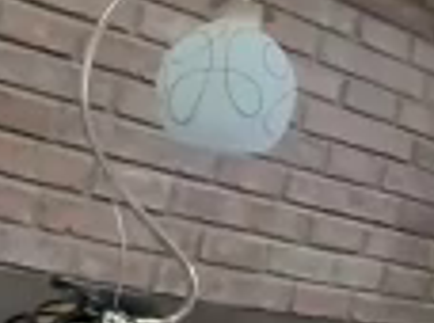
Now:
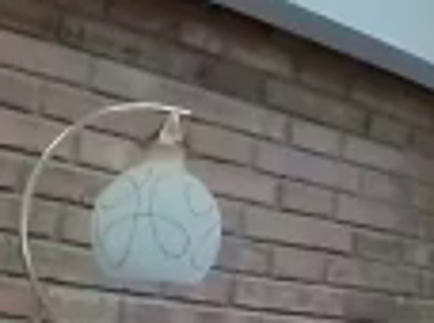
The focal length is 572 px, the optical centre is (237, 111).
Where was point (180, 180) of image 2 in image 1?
[257, 38]
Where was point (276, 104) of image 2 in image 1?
out of view
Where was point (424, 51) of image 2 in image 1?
out of view
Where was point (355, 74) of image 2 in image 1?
out of view
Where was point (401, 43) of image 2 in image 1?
out of view
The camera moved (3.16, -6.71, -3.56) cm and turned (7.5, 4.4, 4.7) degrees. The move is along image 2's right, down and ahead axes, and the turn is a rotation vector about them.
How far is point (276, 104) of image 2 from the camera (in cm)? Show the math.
In image 1: out of view, so can't triangulate
Depth by eye ≈ 103.8 cm
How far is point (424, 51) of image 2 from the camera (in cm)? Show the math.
In image 1: out of view, so can't triangulate
Depth by eye ≈ 105.3 cm
